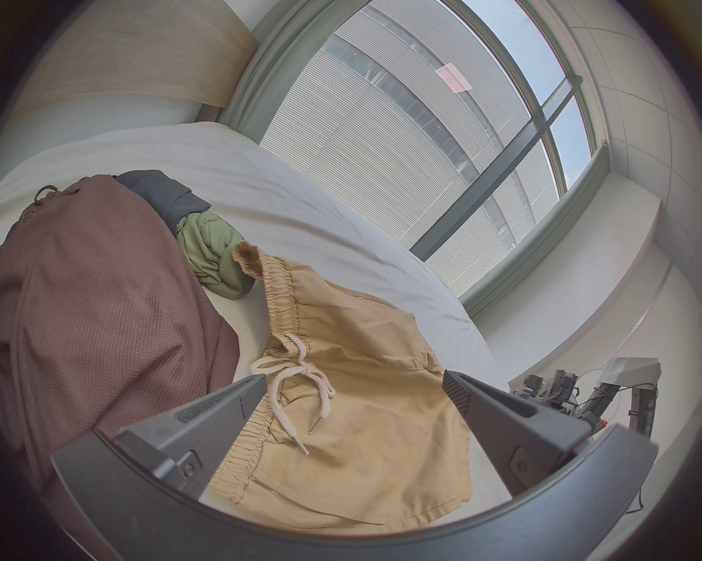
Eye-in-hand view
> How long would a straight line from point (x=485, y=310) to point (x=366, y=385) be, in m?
Around 2.048 meters.
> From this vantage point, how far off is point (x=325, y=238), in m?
About 0.498 meters from the camera.
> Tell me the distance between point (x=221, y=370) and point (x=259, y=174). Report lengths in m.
That's roughly 0.598 meters.
